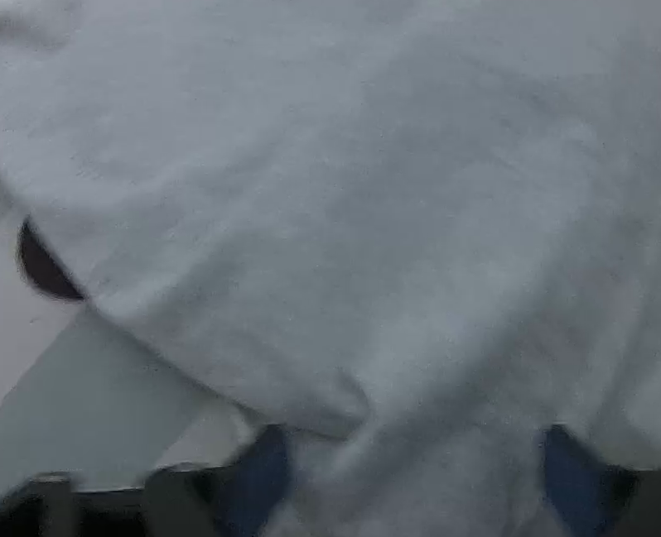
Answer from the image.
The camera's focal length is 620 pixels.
For this image, determine the depth of the surface at (x=248, y=343).
A. 109 mm
B. 643 mm
C. 197 mm
D. 356 mm
C.
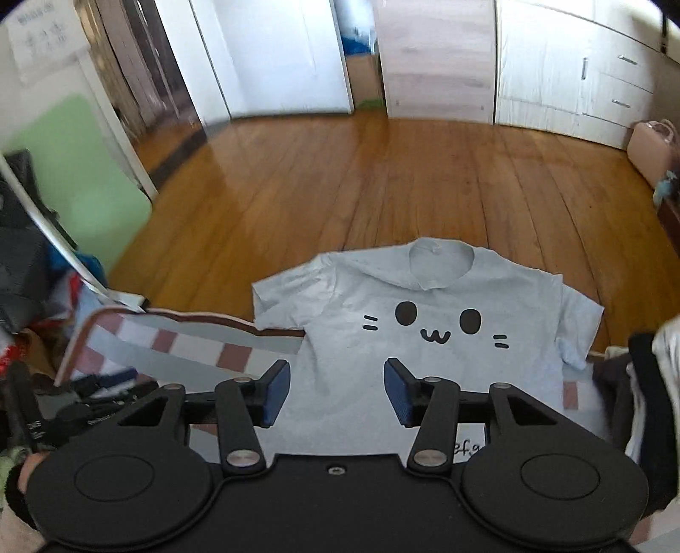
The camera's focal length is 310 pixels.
For this image, determine the depth of the surface at (x=96, y=329).
A. 684 mm
B. 391 mm
C. 223 mm
D. 1198 mm
A.
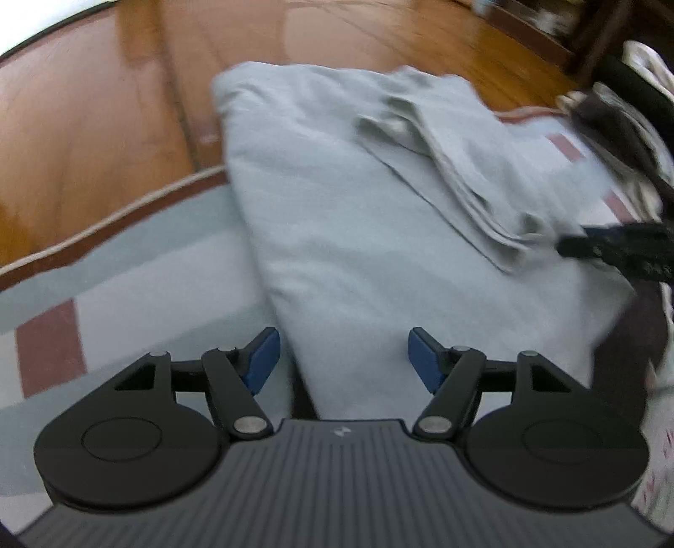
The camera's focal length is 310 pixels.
For this image, determine the depth of the surface at (x=592, y=150).
A. 213 mm
B. 125 mm
C. 362 mm
D. 73 mm
C.
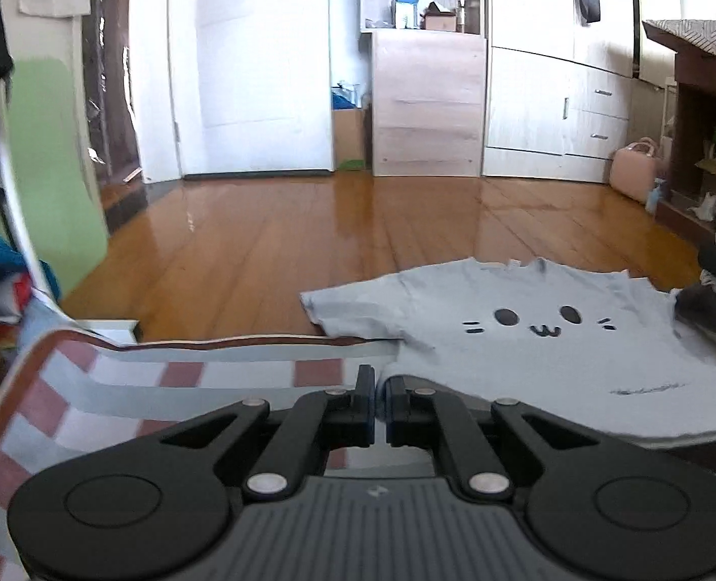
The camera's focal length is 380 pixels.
For this image, determine the depth of the surface at (x=467, y=470).
A. 62 mm
B. 107 mm
A.
